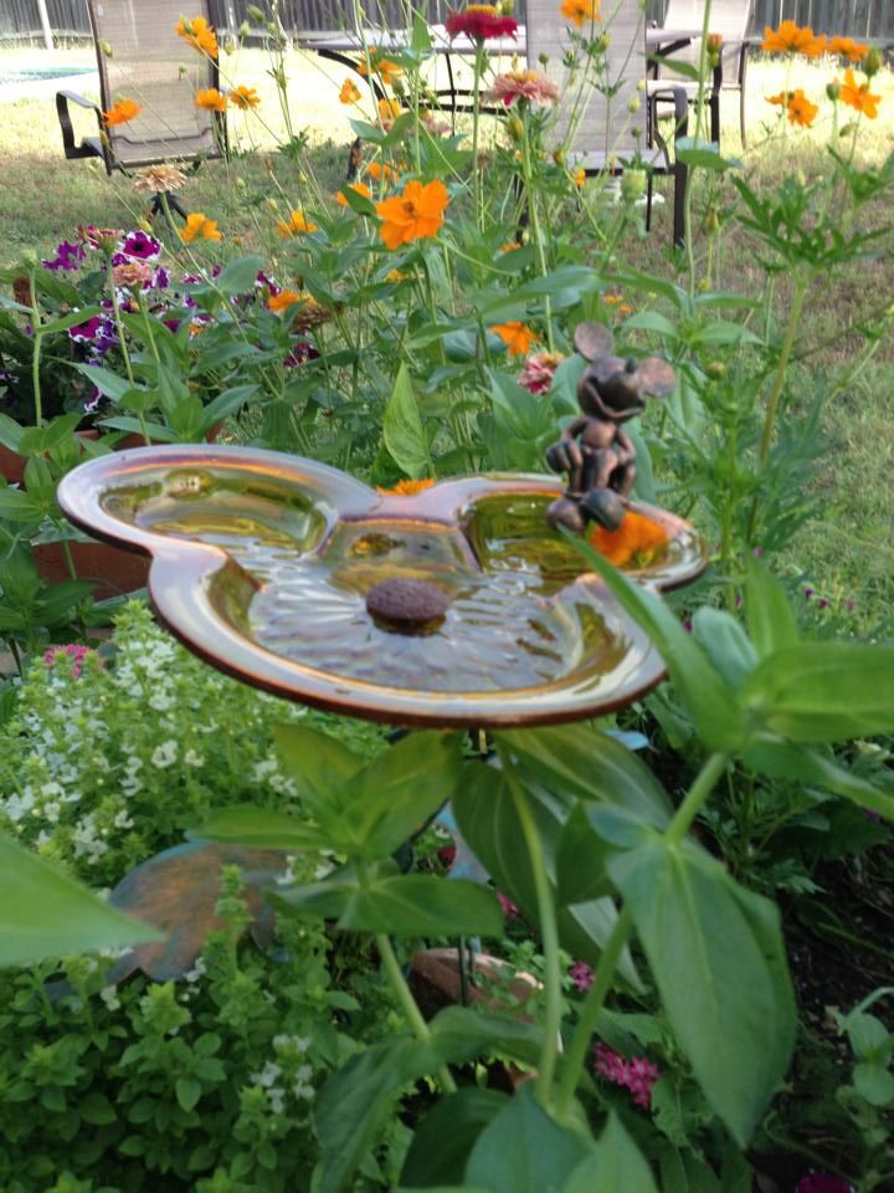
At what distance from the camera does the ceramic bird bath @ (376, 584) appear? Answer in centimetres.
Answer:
From the viewpoint of this photo, the ceramic bird bath @ (376, 584) is 80.3 centimetres away.
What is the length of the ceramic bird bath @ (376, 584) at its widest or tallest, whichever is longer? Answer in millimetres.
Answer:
Measured along its longest side, the ceramic bird bath @ (376, 584) is about 257 millimetres.
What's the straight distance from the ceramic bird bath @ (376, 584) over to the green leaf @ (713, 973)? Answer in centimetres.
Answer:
The ceramic bird bath @ (376, 584) and the green leaf @ (713, 973) are 24.2 centimetres apart.
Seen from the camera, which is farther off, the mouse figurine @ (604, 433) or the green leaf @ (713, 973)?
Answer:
Of the mouse figurine @ (604, 433) and the green leaf @ (713, 973), the one sitting further away is the mouse figurine.
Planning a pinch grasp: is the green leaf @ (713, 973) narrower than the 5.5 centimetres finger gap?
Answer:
Yes
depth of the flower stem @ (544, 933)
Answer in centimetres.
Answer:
The flower stem @ (544, 933) appears at a camera distance of 70.3 centimetres.
